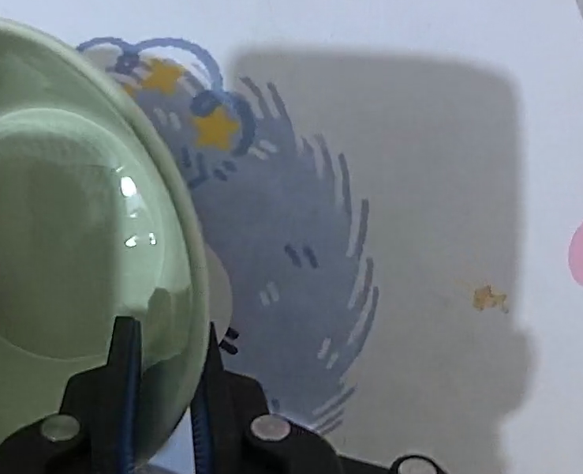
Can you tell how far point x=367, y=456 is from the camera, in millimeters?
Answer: 162 millimeters.
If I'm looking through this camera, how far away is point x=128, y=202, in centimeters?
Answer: 13.3 centimeters.
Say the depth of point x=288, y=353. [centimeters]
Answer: 15.6 centimeters.
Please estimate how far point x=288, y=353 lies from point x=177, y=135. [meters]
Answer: 0.078 meters.
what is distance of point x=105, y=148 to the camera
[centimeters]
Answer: 13.0 centimeters.
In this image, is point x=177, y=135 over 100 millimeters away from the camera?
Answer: Yes.
